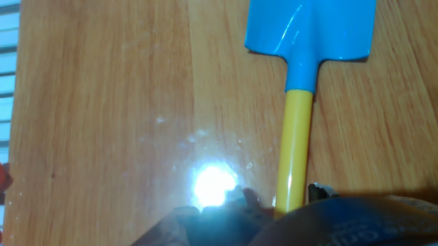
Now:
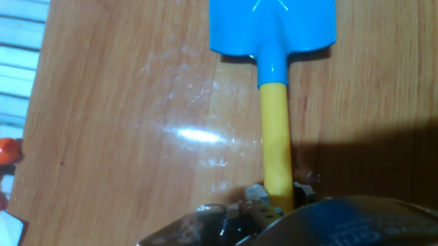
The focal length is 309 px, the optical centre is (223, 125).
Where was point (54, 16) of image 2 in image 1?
[25, 35]
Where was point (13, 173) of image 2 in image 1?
[3, 202]
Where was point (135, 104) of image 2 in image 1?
[117, 95]
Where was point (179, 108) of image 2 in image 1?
[163, 86]
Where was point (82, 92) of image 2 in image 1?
[62, 98]
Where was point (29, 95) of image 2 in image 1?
[10, 117]
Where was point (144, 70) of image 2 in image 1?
[120, 60]
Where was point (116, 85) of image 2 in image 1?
[94, 82]
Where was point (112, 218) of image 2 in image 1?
[116, 220]
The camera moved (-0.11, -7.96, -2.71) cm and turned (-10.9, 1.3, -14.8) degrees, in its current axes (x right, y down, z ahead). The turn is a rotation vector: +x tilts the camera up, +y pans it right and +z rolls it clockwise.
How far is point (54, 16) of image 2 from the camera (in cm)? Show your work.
Same point in image 1: (25, 35)
Lens distortion: small
Without the rotation = (25, 35) rotated by (10.9, -1.3, 14.8) degrees = (36, -91)
Disparity in y = -91 - 16 = -107 px
Pixels from centre = -91 - 125 = -216 px
Depth = (focal length * move down - pixels from centre * move ahead) / disparity = (309 * (-7.96) - (-216) * (-2.71)) / (-107) = (-2459.64 - 585.36) / (-107) = -3045 / (-107) = 28.5 cm
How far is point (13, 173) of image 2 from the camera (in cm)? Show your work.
Same point in image 1: (3, 202)
Lens distortion: small
Without the rotation = (3, 202) rotated by (10.9, -1.3, 14.8) degrees = (-10, 84)
Disparity in y = 84 - 173 = -89 px
Pixels from centre = 84 - 125 = -41 px
Depth = (focal length * move down - pixels from centre * move ahead) / disparity = (309 * (-7.96) - (-41) * (-2.71)) / (-89) = (-2459.64 - 111.11) / (-89) = -2570.75 / (-89) = 28.9 cm
